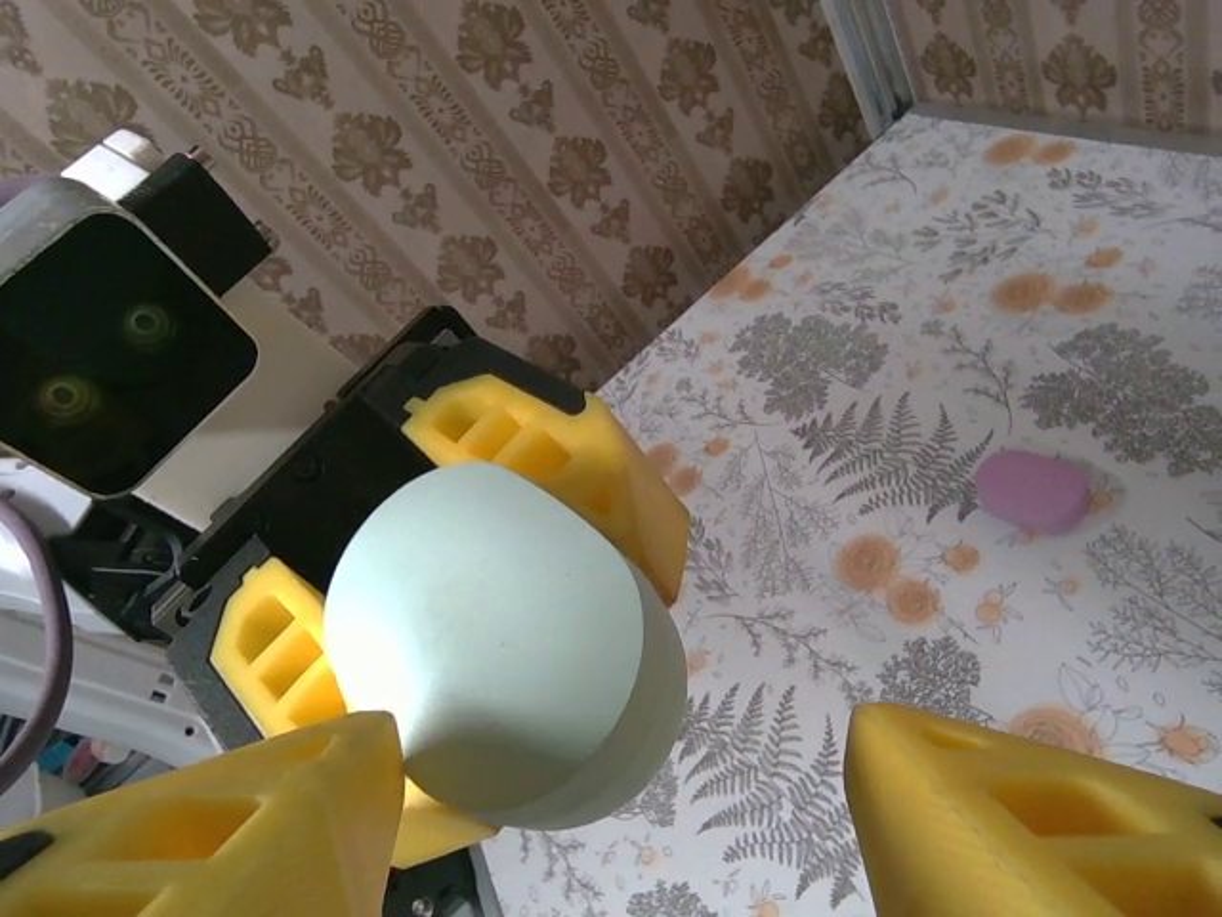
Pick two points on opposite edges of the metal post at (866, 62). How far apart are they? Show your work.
Real size ≈ 5.7 cm
Endpoints: (845, 70), (900, 50)
Size in pixels = √((900 − 845)² + (70 − 50)²) = 59 px
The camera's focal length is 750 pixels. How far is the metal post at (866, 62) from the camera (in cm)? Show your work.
Depth = focal length × real size / size in pixels = 750 × 5.7 / 59 = 72.5 cm
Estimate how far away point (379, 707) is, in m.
0.10
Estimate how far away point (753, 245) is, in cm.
84.2
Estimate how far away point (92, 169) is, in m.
0.15
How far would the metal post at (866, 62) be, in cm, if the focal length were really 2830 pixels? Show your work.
Depth = focal length × real size / size in pixels = 2830 × 5.7 / 59 = 273.4 cm
